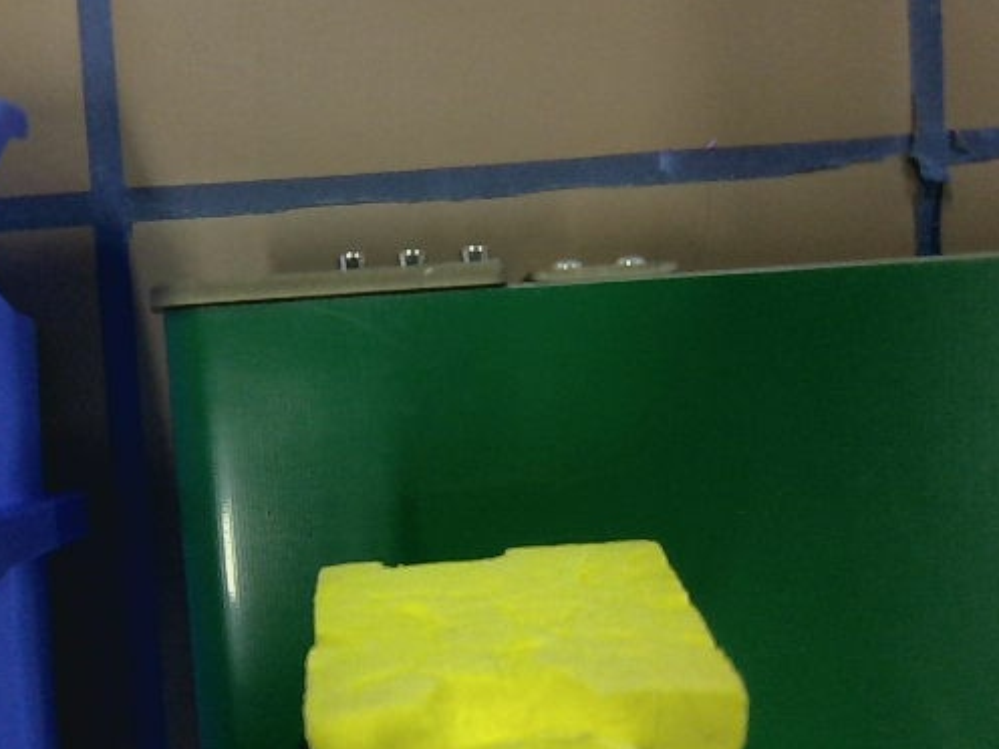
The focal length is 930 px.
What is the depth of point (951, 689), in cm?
21.6
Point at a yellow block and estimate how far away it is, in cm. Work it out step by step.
Pixel: (518, 697)
Opposite edges: (303, 719), (748, 719)
Size in pixels = 748 − 303 = 445 px
Actual size ≈ 5.9 cm
Distance from the camera = focal length × actual size ÷ size in pixels = 930 × 5.9 ÷ 445 = 12.3 cm
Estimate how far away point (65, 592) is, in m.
0.285
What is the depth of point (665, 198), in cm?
27.6
